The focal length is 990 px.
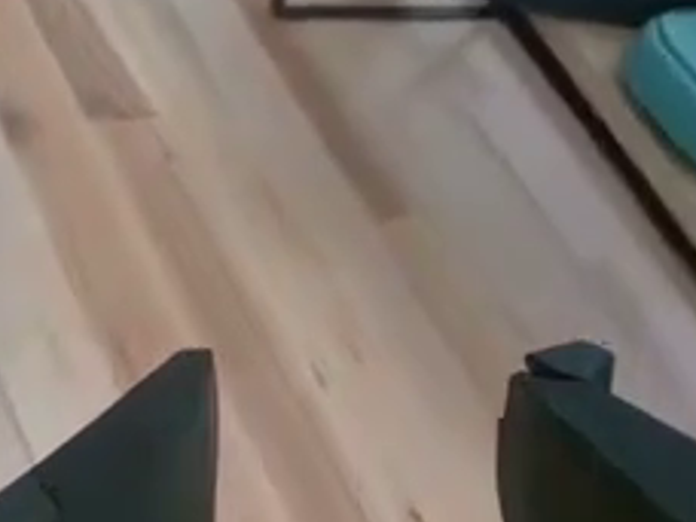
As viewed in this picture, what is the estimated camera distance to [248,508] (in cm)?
39.4

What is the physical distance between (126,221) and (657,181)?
22.9cm

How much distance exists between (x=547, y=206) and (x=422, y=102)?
0.325ft

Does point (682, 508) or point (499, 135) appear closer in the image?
point (682, 508)

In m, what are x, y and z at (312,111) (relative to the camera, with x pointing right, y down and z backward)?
(-0.021, -0.085, -0.558)

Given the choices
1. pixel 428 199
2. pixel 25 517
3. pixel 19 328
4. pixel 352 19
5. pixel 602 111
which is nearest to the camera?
pixel 25 517

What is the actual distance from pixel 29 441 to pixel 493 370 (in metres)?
0.24

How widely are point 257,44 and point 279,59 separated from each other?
0.050 feet

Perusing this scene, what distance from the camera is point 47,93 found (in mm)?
467

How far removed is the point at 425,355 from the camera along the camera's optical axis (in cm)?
49.1

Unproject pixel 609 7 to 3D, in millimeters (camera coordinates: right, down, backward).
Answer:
(112, -110, -435)

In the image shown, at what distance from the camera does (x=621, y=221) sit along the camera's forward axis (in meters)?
0.65

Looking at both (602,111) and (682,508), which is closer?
(682,508)

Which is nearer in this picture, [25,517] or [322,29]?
[25,517]

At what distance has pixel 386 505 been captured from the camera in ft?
1.41

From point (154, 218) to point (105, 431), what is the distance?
0.38 metres

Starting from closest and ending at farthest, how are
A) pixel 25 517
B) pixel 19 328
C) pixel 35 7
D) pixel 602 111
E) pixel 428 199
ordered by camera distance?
pixel 25 517
pixel 19 328
pixel 602 111
pixel 35 7
pixel 428 199

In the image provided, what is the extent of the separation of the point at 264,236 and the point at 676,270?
29.4 cm

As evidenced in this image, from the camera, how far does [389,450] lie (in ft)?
1.47

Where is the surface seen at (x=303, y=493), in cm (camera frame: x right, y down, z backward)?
(-1.9, 9.4, -41.0)

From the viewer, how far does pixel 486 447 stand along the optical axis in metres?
0.48

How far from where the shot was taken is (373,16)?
64.6cm

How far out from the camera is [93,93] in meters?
0.48
